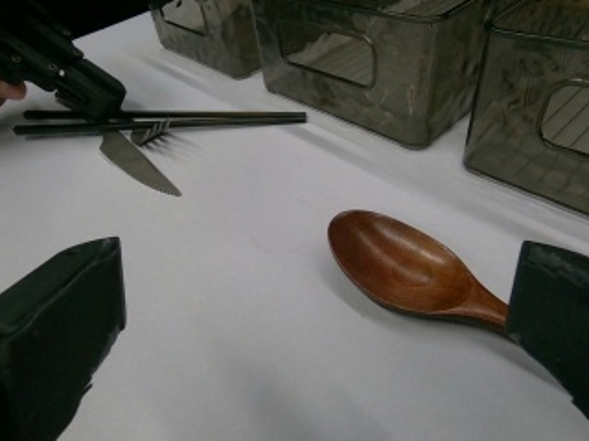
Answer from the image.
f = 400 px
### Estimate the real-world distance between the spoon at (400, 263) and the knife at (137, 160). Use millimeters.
196 mm

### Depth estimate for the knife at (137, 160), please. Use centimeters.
27.6 cm

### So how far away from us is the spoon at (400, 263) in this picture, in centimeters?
17.1 cm

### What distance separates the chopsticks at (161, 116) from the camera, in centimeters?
31.0 cm

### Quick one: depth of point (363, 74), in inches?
9.8 in

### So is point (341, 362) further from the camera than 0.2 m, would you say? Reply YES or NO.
NO

